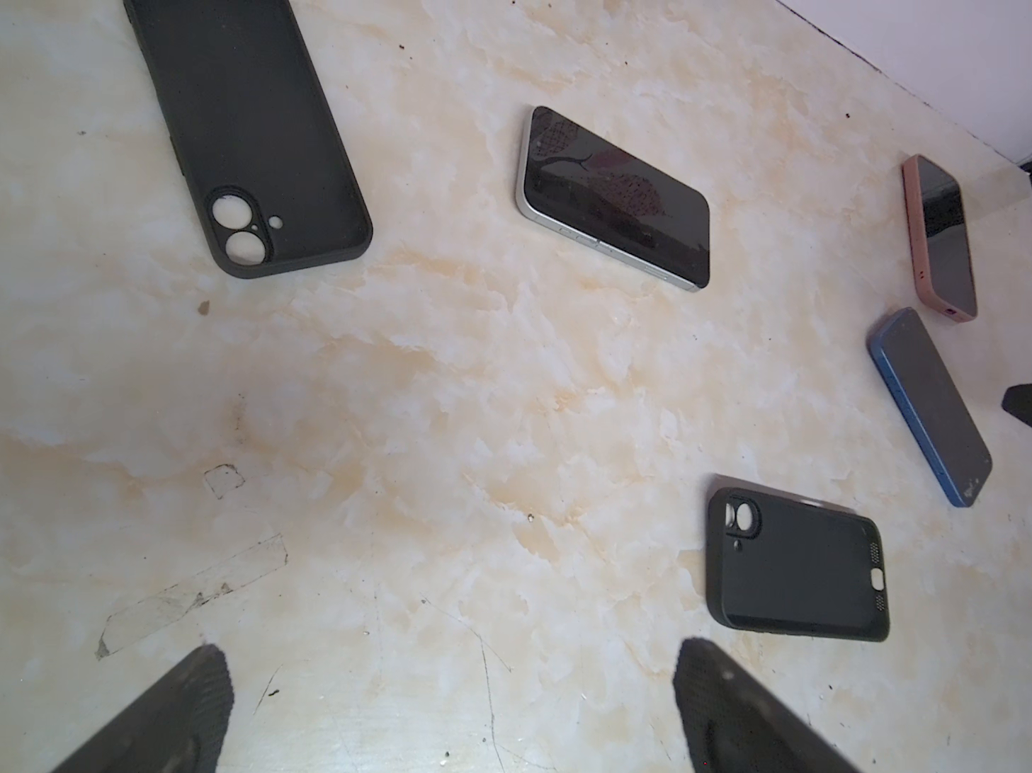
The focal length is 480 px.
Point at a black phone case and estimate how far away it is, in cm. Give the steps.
Pixel: (227, 57)
Edge pixels: (175, 152), (324, 98)
Apparent span = √((324 − 175)² + (152 − 98)²) = 158 px
Real span ≈ 7.6 cm
Depth = focal length × real span ÷ apparent span = 480 × 7.6 ÷ 158 = 23.1 cm
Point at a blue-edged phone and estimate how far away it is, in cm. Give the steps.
Pixel: (902, 349)
Edge pixels: (886, 320), (978, 493)
Apparent span = √((978 − 886)² + (493 − 320)²) = 196 px
Real span ≈ 15.1 cm
Depth = focal length × real span ÷ apparent span = 480 × 15.1 ÷ 196 = 37.0 cm
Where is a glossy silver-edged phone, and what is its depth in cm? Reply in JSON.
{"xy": [605, 199], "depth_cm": 29.3}
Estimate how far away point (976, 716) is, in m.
0.335
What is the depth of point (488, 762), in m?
0.208
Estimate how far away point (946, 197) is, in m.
0.460
